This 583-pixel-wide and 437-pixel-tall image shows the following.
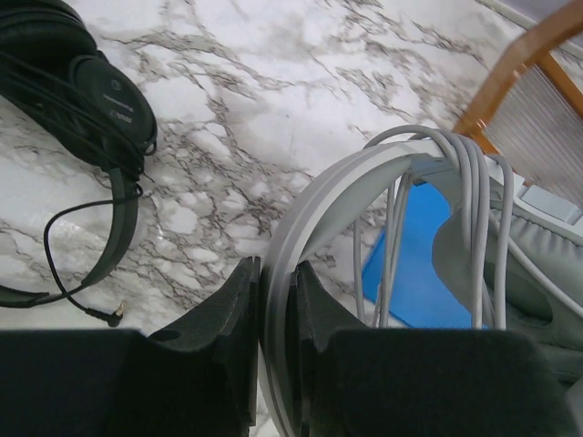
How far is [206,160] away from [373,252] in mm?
170

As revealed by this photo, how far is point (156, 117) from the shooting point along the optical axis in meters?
0.282

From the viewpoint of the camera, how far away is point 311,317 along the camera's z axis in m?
0.085

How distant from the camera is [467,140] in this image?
0.156 m

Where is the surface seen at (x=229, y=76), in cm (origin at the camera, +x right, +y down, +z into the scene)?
(-5.7, -12.7, 30.8)

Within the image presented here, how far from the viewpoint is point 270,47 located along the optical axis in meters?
0.326

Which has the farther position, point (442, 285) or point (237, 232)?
point (442, 285)

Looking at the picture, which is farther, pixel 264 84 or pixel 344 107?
pixel 344 107

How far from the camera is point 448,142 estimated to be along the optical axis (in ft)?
0.511

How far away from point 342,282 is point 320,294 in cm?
22.6

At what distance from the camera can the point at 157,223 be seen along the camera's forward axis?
273mm

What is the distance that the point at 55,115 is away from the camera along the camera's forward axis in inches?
8.20

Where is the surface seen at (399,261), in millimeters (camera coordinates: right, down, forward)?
(100, 37, 339)

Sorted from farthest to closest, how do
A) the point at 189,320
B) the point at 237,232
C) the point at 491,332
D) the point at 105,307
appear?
the point at 237,232, the point at 105,307, the point at 189,320, the point at 491,332

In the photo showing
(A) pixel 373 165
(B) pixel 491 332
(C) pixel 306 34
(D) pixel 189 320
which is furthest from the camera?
(C) pixel 306 34

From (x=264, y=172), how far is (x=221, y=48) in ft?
0.377

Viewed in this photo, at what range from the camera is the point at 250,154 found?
0.306 meters

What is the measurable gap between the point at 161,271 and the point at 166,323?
3.9 centimetres

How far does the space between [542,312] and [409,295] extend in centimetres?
15.8

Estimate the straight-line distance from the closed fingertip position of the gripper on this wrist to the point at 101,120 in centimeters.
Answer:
15.1

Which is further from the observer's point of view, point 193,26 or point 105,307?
point 193,26

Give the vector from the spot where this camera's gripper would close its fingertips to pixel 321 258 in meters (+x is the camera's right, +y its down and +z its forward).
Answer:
(0.030, 0.012, 0.168)

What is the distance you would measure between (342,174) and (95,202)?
199 mm

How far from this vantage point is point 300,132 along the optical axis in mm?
326

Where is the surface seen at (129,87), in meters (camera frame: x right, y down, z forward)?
(-0.115, -0.094, 0.247)

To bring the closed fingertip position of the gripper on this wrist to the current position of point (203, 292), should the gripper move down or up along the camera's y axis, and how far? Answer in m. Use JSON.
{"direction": "down", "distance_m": 0.036}

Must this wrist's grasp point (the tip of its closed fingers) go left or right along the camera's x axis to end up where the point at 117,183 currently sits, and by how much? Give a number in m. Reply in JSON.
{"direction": "left", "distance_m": 0.102}
